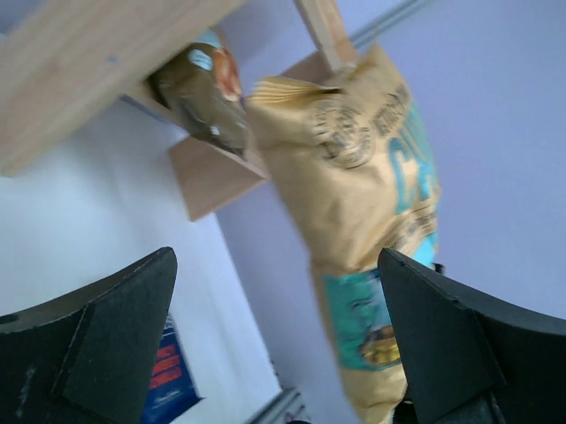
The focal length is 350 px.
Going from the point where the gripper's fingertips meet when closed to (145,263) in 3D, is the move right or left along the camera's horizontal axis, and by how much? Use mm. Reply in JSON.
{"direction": "left", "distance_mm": 48}

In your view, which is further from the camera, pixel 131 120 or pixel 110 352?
pixel 131 120

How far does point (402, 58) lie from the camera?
83.6cm

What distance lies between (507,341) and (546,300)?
0.79 m

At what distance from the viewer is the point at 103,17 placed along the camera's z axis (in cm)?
40.0

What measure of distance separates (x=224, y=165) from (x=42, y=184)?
0.36 m

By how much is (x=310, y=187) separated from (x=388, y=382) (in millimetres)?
156

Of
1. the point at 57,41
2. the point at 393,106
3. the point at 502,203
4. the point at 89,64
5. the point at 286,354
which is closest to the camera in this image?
the point at 393,106

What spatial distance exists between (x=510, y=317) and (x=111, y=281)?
0.352 feet

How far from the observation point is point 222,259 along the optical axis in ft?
2.68

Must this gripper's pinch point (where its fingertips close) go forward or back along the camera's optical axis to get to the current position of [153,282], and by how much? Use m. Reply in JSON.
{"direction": "back", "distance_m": 0.025}

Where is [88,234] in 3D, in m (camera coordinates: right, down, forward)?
(-0.286, 0.028, 0.500)

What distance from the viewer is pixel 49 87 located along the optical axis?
417 millimetres

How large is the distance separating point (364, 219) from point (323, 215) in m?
0.03

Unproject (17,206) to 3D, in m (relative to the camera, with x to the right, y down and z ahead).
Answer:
(-0.332, -0.011, 0.423)

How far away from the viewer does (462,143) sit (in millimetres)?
766

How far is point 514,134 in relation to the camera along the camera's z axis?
2.394ft

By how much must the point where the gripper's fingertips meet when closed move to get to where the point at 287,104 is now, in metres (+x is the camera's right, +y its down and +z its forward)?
(0.004, -0.075, 0.025)

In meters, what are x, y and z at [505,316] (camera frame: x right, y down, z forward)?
(0.050, 0.023, 0.077)

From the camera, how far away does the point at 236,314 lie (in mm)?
757

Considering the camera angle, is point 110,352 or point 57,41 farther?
point 57,41

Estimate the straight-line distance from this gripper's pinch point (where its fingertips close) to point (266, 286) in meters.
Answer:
0.78

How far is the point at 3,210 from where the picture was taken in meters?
0.41

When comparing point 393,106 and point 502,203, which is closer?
point 393,106

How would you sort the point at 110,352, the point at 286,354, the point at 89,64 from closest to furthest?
the point at 110,352
the point at 89,64
the point at 286,354

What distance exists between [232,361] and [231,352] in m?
0.02

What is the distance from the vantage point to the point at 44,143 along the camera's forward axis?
1.332 ft
